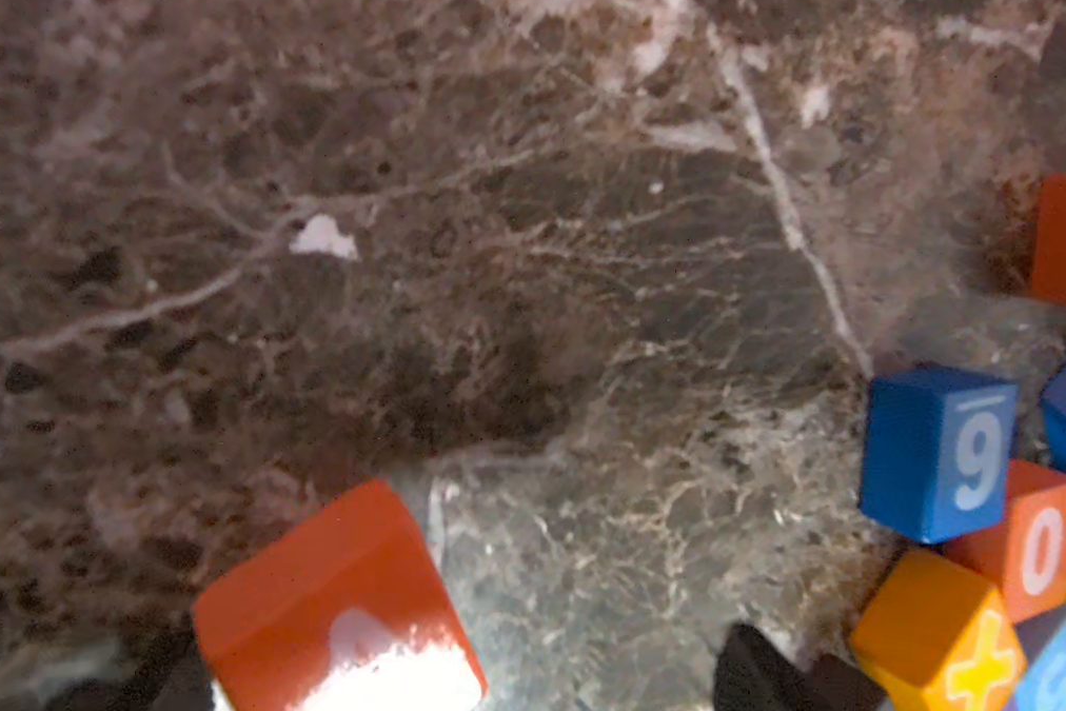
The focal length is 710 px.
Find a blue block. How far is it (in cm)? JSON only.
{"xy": [943, 415], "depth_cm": 14.4}
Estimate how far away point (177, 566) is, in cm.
9.6
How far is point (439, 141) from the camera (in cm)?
10.6
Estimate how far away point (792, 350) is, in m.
0.145
